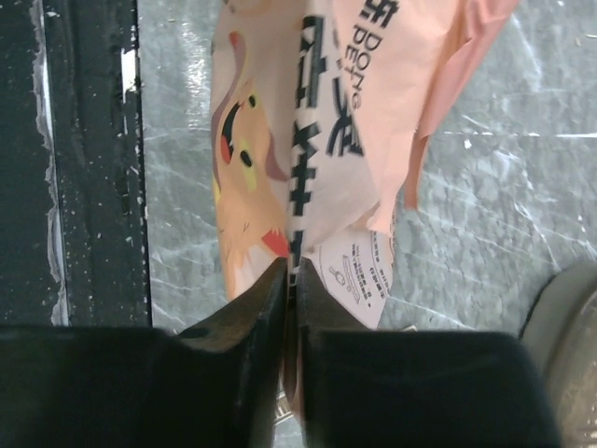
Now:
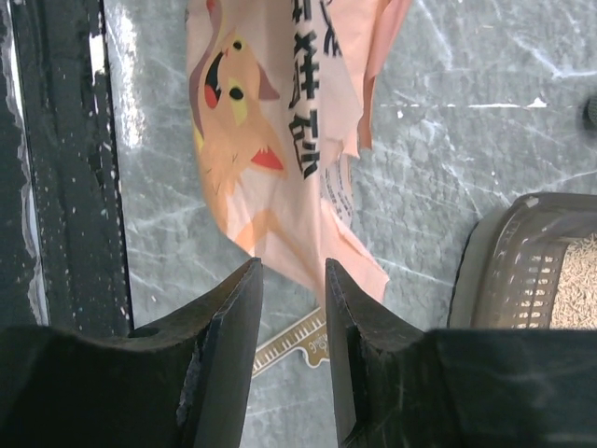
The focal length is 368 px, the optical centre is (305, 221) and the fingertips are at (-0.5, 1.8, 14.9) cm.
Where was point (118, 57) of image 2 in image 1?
[150, 74]
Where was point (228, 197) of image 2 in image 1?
[236, 269]
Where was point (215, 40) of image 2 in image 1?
[236, 84]
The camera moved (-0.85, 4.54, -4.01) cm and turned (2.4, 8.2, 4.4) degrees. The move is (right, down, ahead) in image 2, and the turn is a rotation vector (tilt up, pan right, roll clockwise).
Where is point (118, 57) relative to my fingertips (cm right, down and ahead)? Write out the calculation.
In image 1: (150, 74)
Lens distortion: small
With the camera's turn undone = (150, 74) rotated by (-2.4, -8.2, -4.4) degrees = (75, 96)
Shift in x = 75 - 118 = -43 px
Pixels from centre = 75 - 305 = -230 px
Depth = (focal length · move right - pixels from centre · move ahead) / shift = (368 · (-0.85) - (-230) · (-4.01)) / (-43) = (-312.8 - 922.3) / (-43) = -1235.1 / (-43) = 28.7 cm
Right of the camera ≈ -14.7 cm
Down from the camera ≈ -13.1 cm
From the fingertips = (right, down, depth) - fingertips = (-14.7, -13.1, 28.7) - (-0.5, 1.8, 14.9) = (-14.2, -14.9, 13.8) cm
Would closing now pinch that exact spot? no
